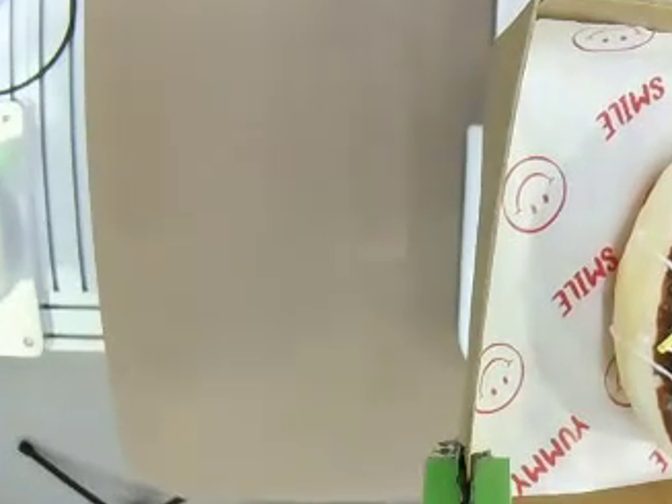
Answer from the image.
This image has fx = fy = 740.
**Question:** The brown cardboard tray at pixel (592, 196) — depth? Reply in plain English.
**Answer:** Maybe 18.1 cm.

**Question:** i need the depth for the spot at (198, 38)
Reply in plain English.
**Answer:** Maybe 46.9 cm.

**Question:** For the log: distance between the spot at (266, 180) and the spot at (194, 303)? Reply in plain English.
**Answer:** Roughly 10.3 cm.

